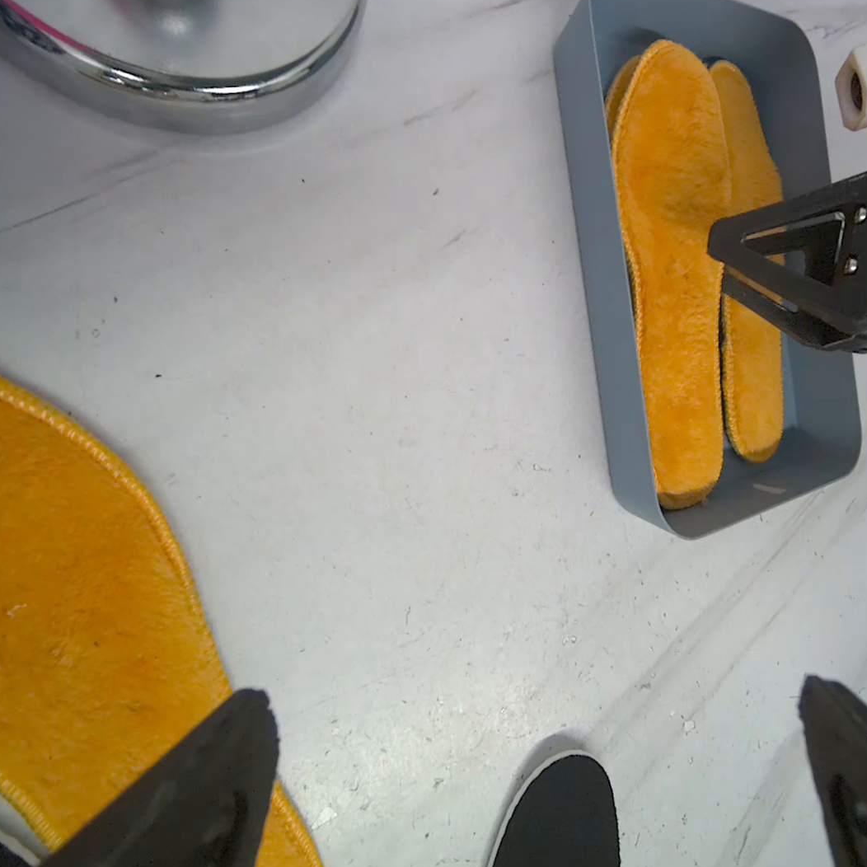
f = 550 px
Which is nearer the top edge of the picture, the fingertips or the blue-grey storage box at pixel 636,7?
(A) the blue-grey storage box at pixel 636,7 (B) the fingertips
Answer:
A
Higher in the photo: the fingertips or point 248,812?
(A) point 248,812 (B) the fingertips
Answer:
B
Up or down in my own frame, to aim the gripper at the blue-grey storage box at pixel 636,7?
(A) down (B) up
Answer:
B
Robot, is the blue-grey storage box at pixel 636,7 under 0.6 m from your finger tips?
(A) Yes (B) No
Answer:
A
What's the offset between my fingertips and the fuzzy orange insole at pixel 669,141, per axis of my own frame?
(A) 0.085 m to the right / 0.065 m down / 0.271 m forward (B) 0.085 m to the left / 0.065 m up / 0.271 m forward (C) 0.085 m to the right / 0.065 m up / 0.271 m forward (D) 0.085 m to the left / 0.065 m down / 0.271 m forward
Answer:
C
